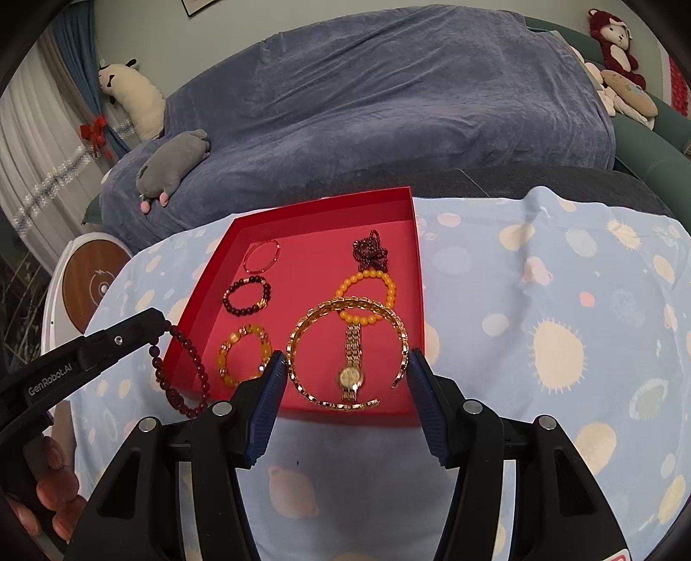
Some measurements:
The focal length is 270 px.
Input: Is the separation between pixel [170, 281] and the camera under 700 millimetres? Yes or no?
Output: yes
Input: What distance is pixel [530, 368] from the camera at? Use mm. Just the number.
Output: 163
Input: Need to know how much deeper pixel [325, 231] is than pixel [413, 475]. Use mm. Just the number.
Output: 192
Input: Say the depth of pixel [262, 315]. Use mm. Just the number.
Output: 281
Input: Compare the depth of pixel [192, 89] and pixel [543, 315]; which is closer to the camera?
Output: pixel [543, 315]
Input: In the actual world, pixel [413, 475] is how far from pixel [325, 231]? Use mm. Just the number.
Output: 291
